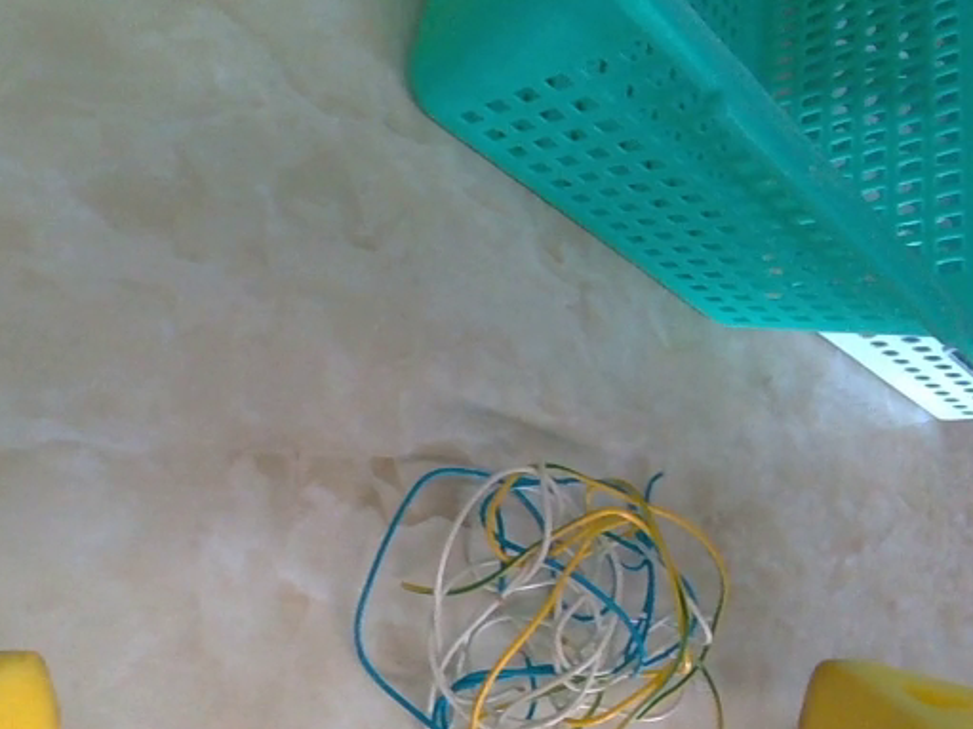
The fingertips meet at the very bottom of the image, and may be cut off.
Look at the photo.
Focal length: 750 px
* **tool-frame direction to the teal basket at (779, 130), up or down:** up
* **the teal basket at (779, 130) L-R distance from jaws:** 8.4 cm right
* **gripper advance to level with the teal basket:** 12.2 cm
